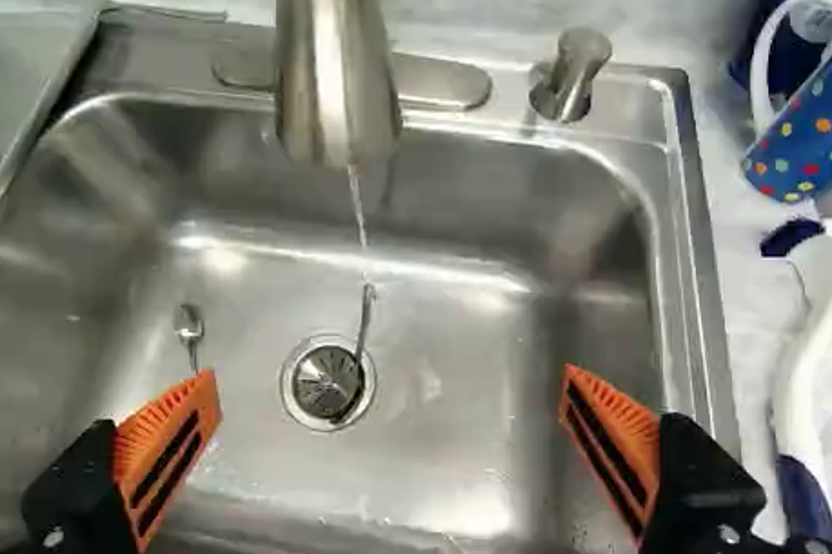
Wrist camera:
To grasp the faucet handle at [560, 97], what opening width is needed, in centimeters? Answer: About 3.7 cm.
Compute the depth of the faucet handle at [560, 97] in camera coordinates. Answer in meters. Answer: Roughly 0.375 m from the viewpoint.
